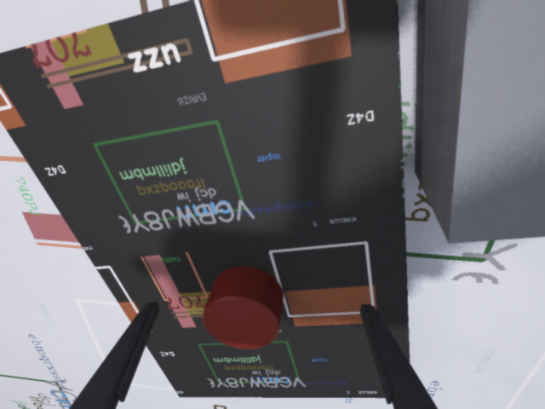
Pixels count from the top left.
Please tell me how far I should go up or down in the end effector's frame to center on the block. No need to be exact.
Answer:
0.09m up.
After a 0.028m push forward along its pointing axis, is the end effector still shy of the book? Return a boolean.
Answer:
False
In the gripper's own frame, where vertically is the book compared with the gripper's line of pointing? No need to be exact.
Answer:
0.05m up.
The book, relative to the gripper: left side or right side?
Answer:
Left.
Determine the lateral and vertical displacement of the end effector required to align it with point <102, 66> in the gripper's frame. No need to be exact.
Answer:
0.05m to the left, then 0.10m up.
